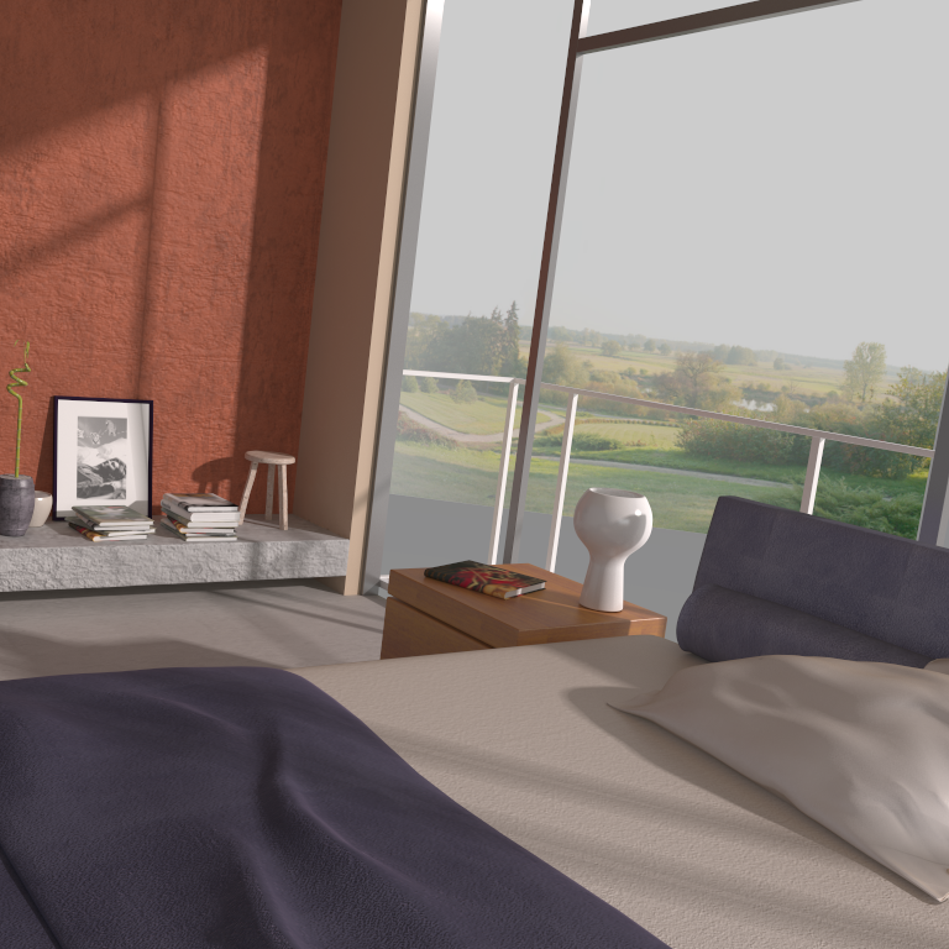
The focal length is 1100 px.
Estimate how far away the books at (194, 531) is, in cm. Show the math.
Edges: (161, 523), (236, 535)
Real size ≈ 34.3 cm
Size in the image = √((236 - 161)² + (535 - 523)²) = 76 px
Distance = focal length × real size / size in the image = 1100 × 34.3 / 76 = 496.4 cm
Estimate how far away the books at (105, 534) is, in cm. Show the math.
Edges: (68, 523), (153, 531)
Real size ≈ 36.8 cm
Size in the image = √((153 - 68)² + (531 - 523)²) = 85 px
Distance = focal length × real size / size in the image = 1100 × 36.8 / 85 = 476.2 cm
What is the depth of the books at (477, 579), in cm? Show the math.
Edges: (424, 571), (544, 587)
Real size ≈ 36.8 cm
Size in the image = √((544 - 424)² + (587 - 571)²) = 121 px
Distance = focal length × real size / size in the image = 1100 × 36.8 / 121 = 334.5 cm
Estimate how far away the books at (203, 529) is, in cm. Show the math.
Edges: (163, 522), (236, 534)
Real size ≈ 33.0 cm
Size in the image = √((236 - 163)² + (534 - 522)²) = 74 px
Distance = focal length × real size / size in the image = 1100 × 33.0 / 74 = 490.5 cm
